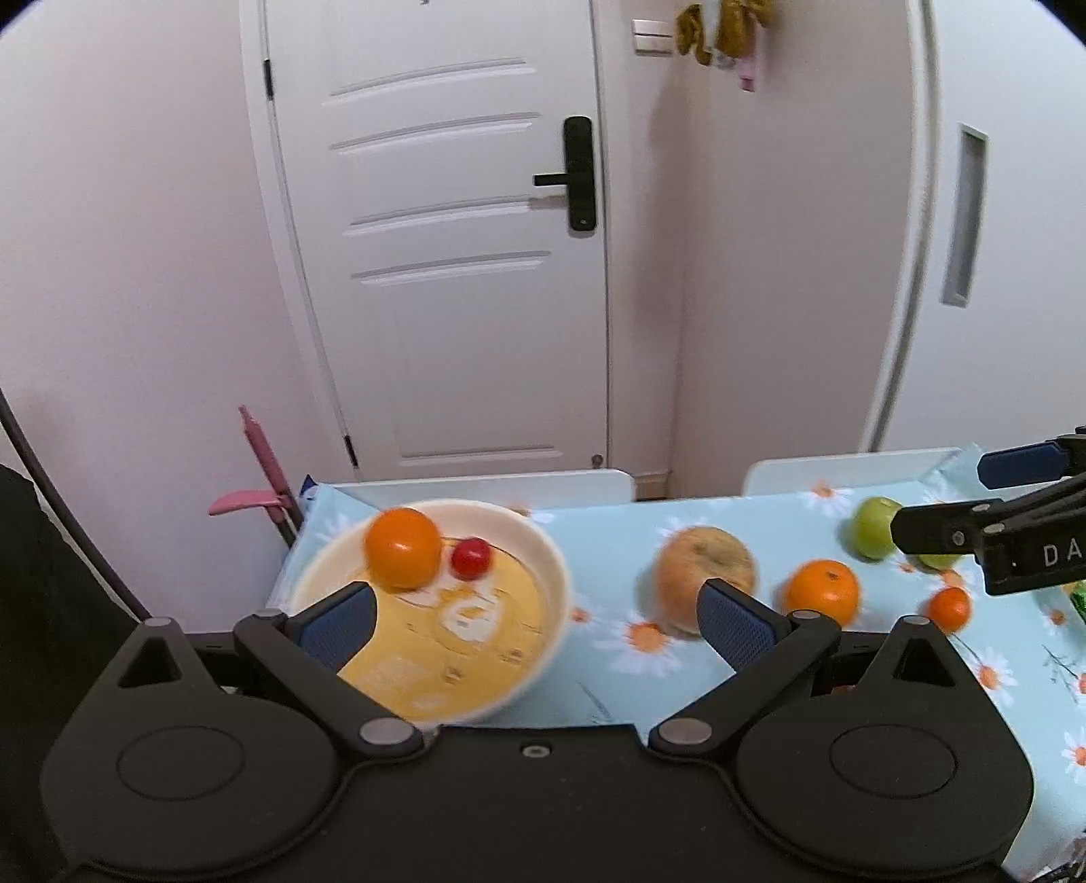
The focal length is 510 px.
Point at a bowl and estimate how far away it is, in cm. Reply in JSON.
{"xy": [499, 526], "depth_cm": 39.2}
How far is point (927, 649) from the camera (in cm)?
7.1
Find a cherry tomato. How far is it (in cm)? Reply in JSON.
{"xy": [469, 562], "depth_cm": 36.4}
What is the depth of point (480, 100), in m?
0.897
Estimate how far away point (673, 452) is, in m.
1.455
